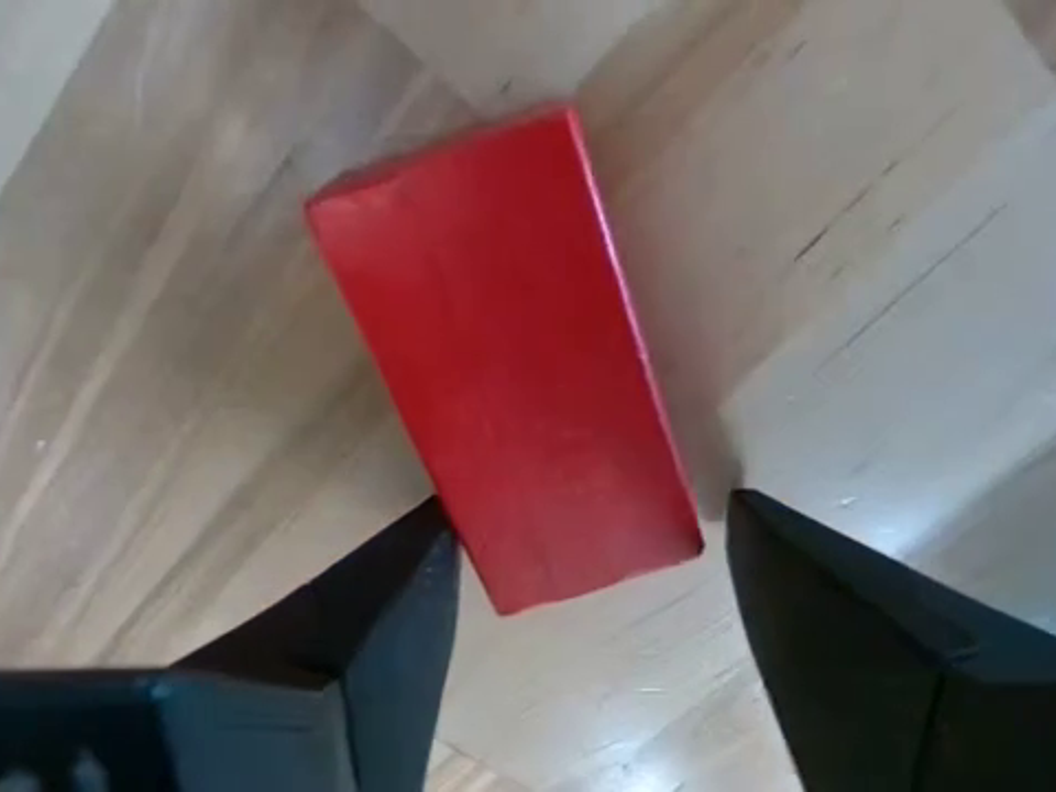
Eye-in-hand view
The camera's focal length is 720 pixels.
Ignore everything else; how wide is the red bar near (460, 229)?
Answer: 3.1 cm.
Estimate how far from the lens the red bar near (460, 229) is.
Answer: 8.0 cm.
